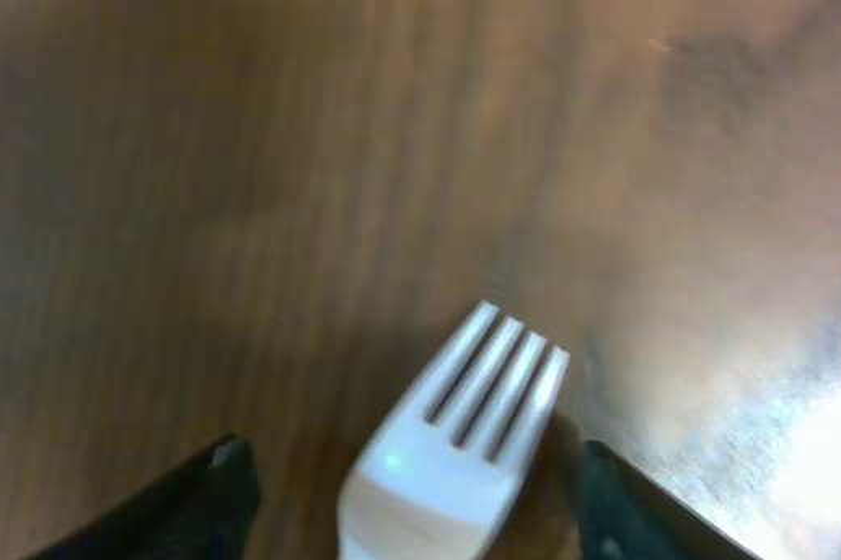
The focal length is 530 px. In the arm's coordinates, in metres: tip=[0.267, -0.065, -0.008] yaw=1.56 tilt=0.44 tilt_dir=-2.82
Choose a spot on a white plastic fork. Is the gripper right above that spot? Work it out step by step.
White plastic fork: at (453, 432)
Going straight down, the gripper lands at: (411, 476)
Offset right in the image ≈ 0.008 m
Offset up in the image ≈ 0.009 m
Image right, in the arm's axes = (cos(yaw), sin(yaw)) = (cos(1.56), sin(1.56)) = (0.011, 1.000)
Image up, in the arm's axes = (-sin(yaw), cos(yaw)) = (-1.000, 0.011)
Move = offset right × image right + offset up × image up = 0.008 × (0.011, 1.000) + 0.009 × (-1.000, 0.011) = (-0.009, 0.008) m
Target = tip + move = (0.267, -0.065) + (-0.009, 0.008) = (0.258, -0.057) m
Length of the move = √((-0.009)² + 0.008²) = 0.012 m
Lined up (within 0.02 m)? 0.012 < 0.02, so yes
